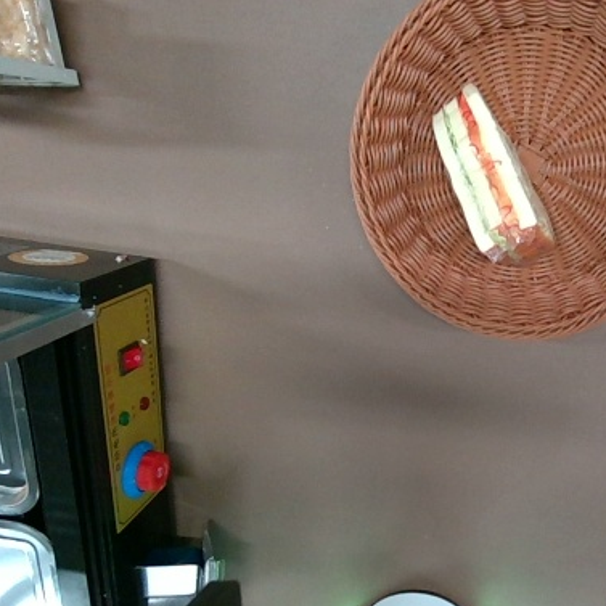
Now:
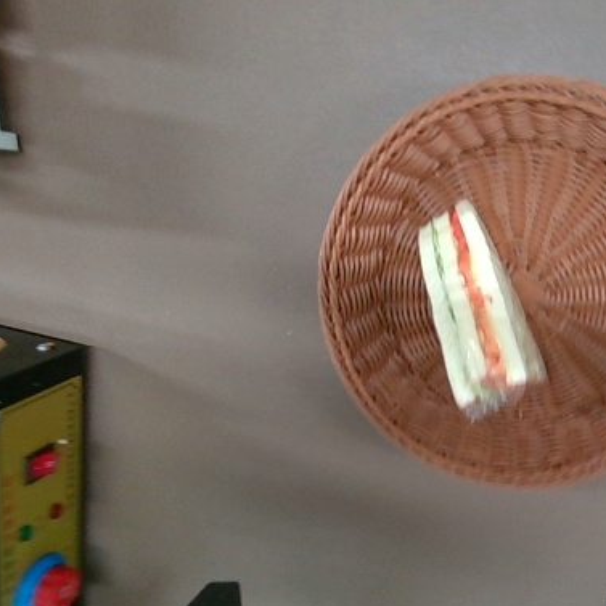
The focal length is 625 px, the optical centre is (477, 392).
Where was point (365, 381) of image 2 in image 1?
[399, 257]
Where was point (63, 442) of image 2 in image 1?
[144, 342]
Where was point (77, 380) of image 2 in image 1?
[150, 287]
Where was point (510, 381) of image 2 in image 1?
[522, 226]
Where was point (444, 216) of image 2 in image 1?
[453, 101]
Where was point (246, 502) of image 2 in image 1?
[303, 388]
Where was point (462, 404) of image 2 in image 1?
[484, 252]
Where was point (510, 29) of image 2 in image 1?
out of view
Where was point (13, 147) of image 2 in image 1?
[75, 82]
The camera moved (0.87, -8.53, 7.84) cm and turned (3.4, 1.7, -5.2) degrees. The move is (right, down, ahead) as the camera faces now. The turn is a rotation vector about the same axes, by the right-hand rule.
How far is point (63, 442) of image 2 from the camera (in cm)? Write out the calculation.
Same point in image 1: (144, 342)
Lens distortion: small
Corrected for the turn = (144, 342) rotated by (-3.4, -1.7, 5.2) degrees = (126, 347)
Disparity in y = 347 - 442 = -95 px
Pixels from centre = 347 - 392 = -45 px
Depth = (focal length × move down - pixels from centre × move ahead) / disparity = (625 × (-8.53) - (-45) × 7.84) / (-95) = (-5331.25 - (-352.8)) / (-95) = -4978.45 / (-95) = 52.4 cm
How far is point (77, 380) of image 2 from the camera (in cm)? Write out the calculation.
Same point in image 1: (150, 287)
Lens distortion: small
Corrected for the turn = (150, 287) rotated by (-3.4, -1.7, 5.2) degrees = (139, 293)
Disparity in y = 293 - 380 = -87 px
Pixels from centre = 293 - 392 = -99 px
Depth = (focal length × move down - pixels from centre × move ahead) / disparity = (625 × (-8.53) - (-99) × 7.84) / (-87) = (-5331.25 - (-776.16)) / (-87) = -4555.09 / (-87) = 52.4 cm
